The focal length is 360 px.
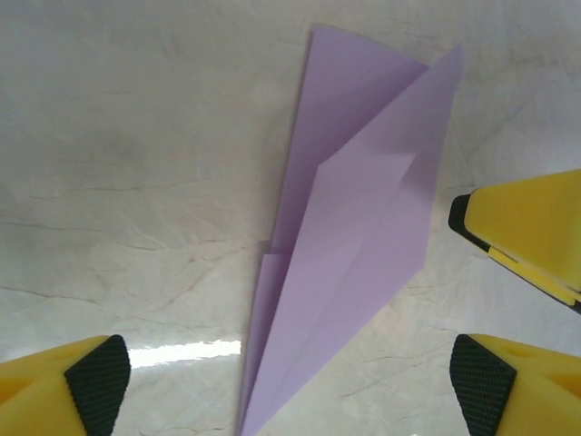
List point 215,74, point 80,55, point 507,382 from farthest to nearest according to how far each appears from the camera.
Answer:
1. point 215,74
2. point 80,55
3. point 507,382

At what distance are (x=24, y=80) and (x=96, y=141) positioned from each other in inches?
1.07

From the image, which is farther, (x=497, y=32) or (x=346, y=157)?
(x=497, y=32)

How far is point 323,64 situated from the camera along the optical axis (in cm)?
16.1

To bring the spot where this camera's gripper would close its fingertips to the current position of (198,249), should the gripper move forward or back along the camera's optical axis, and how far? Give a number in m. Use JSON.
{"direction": "forward", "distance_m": 0.054}

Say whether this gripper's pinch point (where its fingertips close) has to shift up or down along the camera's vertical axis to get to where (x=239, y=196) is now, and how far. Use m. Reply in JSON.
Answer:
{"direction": "up", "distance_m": 0.045}

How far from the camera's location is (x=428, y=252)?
0.683ft

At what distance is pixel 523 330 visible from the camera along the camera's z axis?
10.49 inches

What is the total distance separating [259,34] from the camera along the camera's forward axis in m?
0.146

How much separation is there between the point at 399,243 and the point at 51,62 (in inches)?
6.89

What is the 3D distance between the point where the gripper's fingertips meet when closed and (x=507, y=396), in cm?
4.9

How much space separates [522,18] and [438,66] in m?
0.078

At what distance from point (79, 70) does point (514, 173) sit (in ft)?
0.822

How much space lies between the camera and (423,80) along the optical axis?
0.188m

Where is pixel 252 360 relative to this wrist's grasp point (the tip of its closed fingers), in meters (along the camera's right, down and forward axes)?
(-0.016, 0.031, 0.073)

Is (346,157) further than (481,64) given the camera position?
No

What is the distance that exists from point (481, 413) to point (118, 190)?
5.11 inches

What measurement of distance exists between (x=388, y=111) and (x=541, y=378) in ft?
0.468

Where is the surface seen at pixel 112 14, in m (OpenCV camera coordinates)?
(-0.060, -0.071, 0.122)

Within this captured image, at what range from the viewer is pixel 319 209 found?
17.0cm

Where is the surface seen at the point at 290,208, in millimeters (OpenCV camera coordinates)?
(2, -5, 164)

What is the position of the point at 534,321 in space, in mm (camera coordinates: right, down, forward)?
(191, 78, 271)

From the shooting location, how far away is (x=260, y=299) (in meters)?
0.163

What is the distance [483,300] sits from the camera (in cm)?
23.9

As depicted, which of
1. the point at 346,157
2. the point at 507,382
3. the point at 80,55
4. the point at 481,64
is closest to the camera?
the point at 507,382

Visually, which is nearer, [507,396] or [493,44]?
[507,396]

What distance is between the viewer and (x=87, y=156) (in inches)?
4.92
